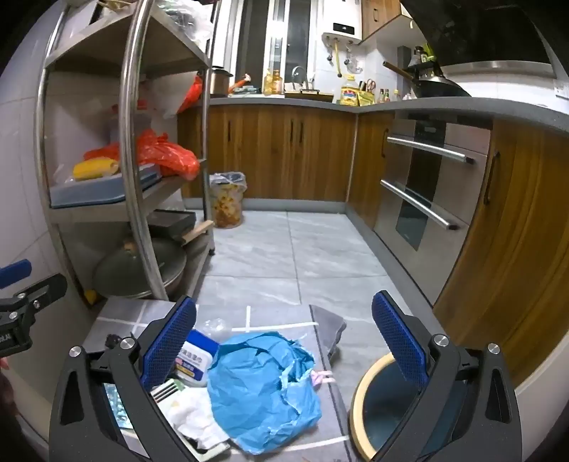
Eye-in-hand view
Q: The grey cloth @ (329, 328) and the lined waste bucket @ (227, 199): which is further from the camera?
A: the lined waste bucket
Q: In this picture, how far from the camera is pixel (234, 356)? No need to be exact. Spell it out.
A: two hundred seventy-four millimetres
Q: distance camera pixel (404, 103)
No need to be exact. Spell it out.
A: six hundred ninety-eight millimetres
